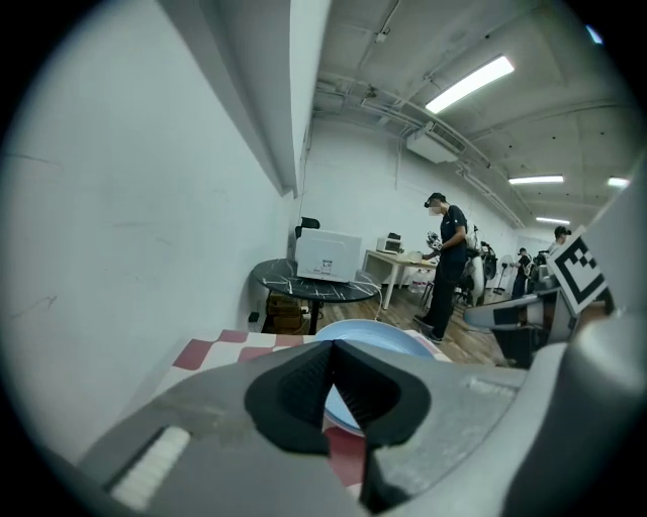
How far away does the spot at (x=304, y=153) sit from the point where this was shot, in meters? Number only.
2.03
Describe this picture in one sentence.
A wide-angle view past a gripper's dark jaws shows a blue plate on a checked cloth, with a white-walled room behind where people stand near tables and equipment.
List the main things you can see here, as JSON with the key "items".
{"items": ["gripper jaws", "blue plate", "red and white checked cloth", "round dark table", "white box-shaped object", "light-coloured table", "people", "black and white square marker", "ceiling lights", "ceiling-mounted unit", "wooden-look floor", "white wall"]}
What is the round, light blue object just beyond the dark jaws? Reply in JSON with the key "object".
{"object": "plate"}
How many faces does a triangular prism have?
Five faces
